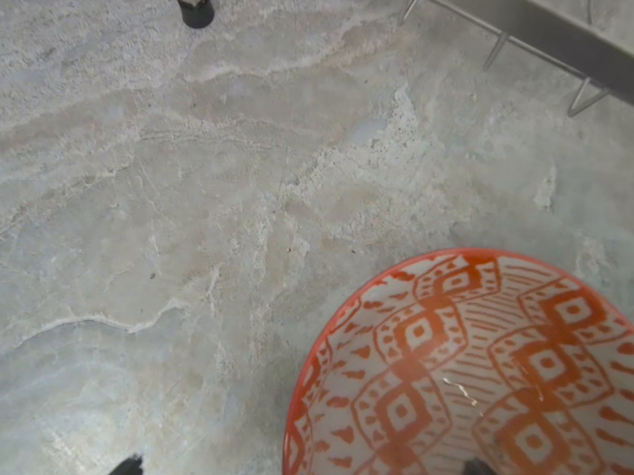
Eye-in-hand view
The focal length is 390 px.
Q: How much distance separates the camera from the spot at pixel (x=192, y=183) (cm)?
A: Approximately 18.0 centimetres
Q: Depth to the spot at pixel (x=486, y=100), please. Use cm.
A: Approximately 20.1 centimetres
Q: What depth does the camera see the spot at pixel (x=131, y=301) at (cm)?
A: Approximately 16.5 centimetres
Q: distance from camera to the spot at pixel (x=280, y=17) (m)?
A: Approximately 0.206 metres
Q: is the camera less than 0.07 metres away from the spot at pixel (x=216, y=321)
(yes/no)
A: No
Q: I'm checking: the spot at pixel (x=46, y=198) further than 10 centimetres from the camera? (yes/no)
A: Yes
